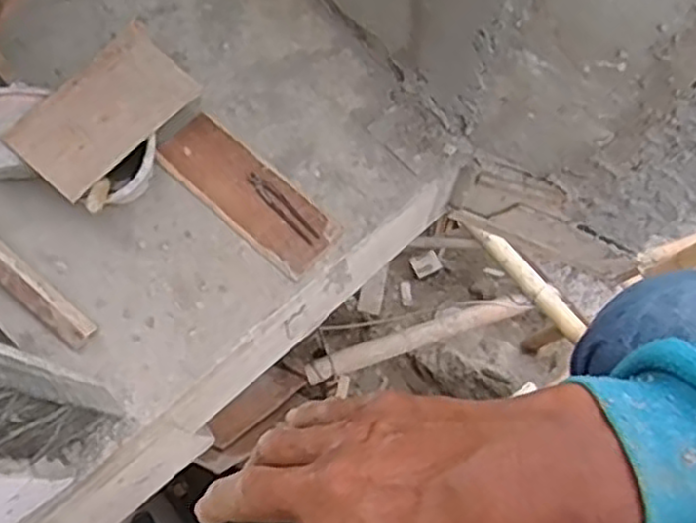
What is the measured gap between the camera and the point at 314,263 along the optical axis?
159.7 cm

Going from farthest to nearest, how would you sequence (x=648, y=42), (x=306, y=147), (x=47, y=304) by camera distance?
(x=306, y=147) → (x=47, y=304) → (x=648, y=42)

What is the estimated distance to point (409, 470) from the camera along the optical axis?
0.829 feet

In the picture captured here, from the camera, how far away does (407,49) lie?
4.991ft

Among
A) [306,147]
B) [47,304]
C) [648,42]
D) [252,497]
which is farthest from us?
[306,147]

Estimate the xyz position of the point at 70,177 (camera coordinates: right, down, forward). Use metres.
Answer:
(-0.560, -0.170, 1.478)

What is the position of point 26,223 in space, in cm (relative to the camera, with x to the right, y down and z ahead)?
(-70.7, -8.3, 160.9)

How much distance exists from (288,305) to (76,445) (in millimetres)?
514

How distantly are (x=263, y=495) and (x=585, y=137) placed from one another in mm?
1253

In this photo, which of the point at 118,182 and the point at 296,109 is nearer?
the point at 118,182

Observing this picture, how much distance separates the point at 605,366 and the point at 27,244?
1.51m

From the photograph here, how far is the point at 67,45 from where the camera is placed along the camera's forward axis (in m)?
1.79

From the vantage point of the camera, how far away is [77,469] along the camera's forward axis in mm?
1481

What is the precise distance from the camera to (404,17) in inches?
56.61

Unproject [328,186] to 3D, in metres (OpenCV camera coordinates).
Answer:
(-0.045, -0.168, 1.647)

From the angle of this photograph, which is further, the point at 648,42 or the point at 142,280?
the point at 142,280

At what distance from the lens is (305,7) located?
67.87 inches

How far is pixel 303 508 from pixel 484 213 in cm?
161.9

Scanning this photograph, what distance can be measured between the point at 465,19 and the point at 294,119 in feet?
1.75

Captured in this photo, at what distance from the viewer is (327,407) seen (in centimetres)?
31.1

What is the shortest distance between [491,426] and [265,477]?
9.3 centimetres

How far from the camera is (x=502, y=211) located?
1790 mm

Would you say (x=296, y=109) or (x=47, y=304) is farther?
(x=296, y=109)
